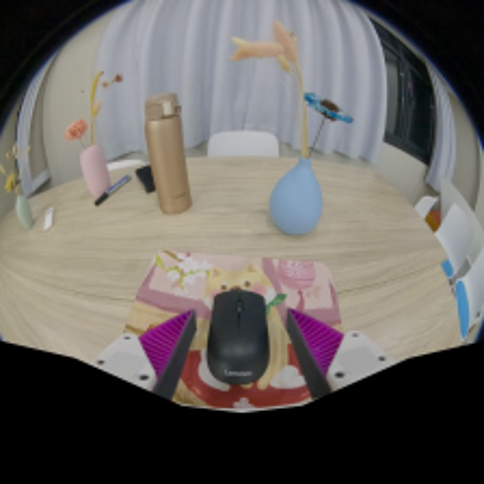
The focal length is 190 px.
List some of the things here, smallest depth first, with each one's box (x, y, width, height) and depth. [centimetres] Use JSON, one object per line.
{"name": "small white object", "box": [93, 333, 65, 58], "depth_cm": 7.0}
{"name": "small white object", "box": [326, 331, 69, 60], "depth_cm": 7.0}
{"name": "black computer mouse", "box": [207, 290, 63, 95], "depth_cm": 14.3}
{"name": "blue artificial flower", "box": [305, 93, 49, 30], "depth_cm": 15.8}
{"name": "colorful mouse pad", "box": [125, 251, 216, 160], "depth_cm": 22.8}
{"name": "brown thermos bottle", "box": [145, 93, 47, 121], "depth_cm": 23.4}
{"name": "blue vase", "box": [270, 158, 54, 78], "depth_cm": 25.1}
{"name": "pink vase", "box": [80, 145, 30, 54], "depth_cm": 32.3}
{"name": "white chair", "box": [207, 130, 72, 28], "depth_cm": 83.5}

